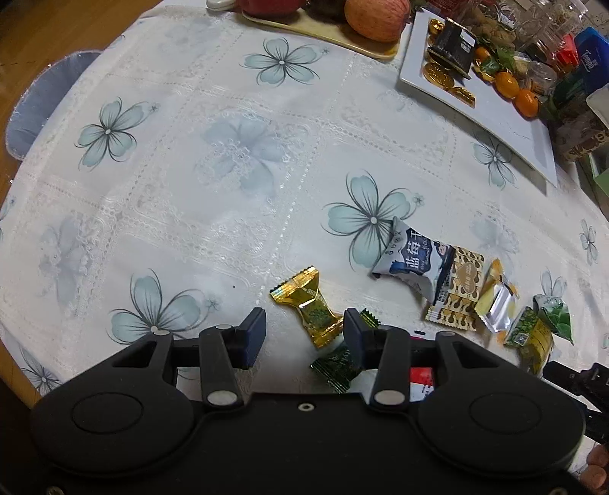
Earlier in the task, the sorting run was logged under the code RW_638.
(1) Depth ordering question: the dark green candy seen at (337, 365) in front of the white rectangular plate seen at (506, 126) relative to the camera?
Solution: Yes
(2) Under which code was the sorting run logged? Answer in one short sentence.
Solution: The sorting run was logged under the code RW_638.
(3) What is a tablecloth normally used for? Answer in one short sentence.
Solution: It is used to cover and protect a table.
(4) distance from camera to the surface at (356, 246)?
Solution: Around 210 millimeters
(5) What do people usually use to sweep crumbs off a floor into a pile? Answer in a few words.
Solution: A broom
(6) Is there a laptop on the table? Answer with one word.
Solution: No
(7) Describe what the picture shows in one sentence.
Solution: A black robot gripper is over a table with a flowered cloth, where small wrapped snacks lie near the gripper and a white plate and some fruit sit at the far side.
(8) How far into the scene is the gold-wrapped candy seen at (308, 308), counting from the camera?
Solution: Around 188 millimeters
